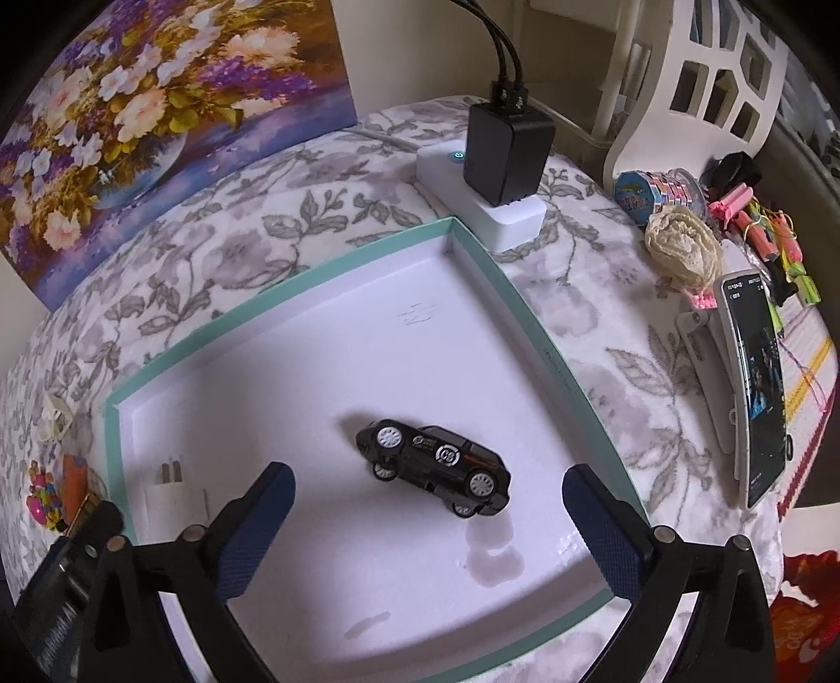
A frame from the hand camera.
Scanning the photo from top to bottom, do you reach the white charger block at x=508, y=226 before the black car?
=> yes
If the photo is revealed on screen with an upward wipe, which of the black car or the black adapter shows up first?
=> the black car
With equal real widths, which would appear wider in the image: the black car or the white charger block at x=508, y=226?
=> the black car
